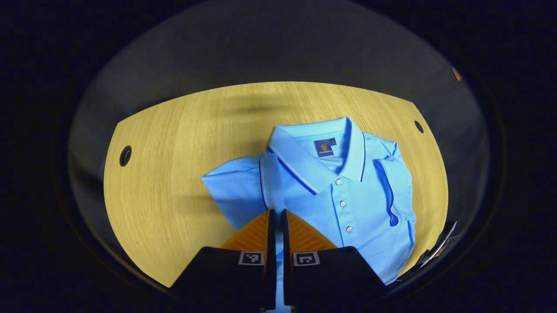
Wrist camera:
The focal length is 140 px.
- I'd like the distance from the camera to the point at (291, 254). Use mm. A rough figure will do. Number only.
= 66
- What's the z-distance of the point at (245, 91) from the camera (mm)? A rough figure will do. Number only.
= 260
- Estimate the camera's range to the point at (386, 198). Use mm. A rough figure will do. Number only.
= 190
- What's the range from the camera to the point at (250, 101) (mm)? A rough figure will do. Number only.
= 248
